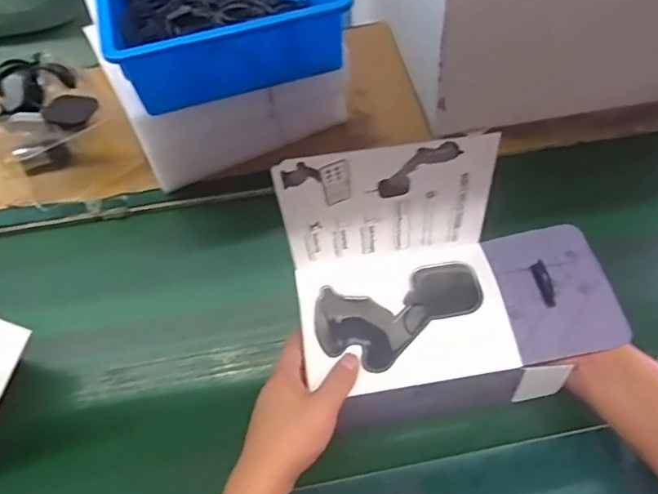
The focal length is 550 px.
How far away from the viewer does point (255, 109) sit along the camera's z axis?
2.434 ft

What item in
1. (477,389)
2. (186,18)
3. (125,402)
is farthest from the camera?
(186,18)

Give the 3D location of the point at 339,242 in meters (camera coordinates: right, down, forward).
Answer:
(0.011, -0.004, 0.552)

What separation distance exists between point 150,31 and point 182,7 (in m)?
0.058

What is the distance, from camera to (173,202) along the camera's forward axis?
29.93 inches

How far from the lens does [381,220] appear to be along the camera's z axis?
534 mm

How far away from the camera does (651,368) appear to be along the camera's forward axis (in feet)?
1.515

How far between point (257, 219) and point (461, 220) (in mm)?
277

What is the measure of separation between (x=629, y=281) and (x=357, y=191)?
0.413 metres

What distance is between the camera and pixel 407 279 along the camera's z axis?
543 mm

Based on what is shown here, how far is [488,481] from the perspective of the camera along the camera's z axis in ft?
1.605

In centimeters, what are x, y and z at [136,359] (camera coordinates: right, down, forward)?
(-21.5, 12.7, 62.0)

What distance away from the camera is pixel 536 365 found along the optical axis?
1.583 feet

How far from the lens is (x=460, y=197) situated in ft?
1.695

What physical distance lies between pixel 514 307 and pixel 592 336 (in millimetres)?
73

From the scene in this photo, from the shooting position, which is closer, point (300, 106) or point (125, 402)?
point (125, 402)

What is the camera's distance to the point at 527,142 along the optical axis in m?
0.805

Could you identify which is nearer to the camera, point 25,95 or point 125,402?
point 125,402

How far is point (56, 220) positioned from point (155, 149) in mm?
172

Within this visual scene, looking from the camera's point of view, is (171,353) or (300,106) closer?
(171,353)

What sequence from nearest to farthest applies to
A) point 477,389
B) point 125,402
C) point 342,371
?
point 342,371 < point 477,389 < point 125,402

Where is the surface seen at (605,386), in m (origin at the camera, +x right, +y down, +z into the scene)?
(0.244, 0.123, 0.465)
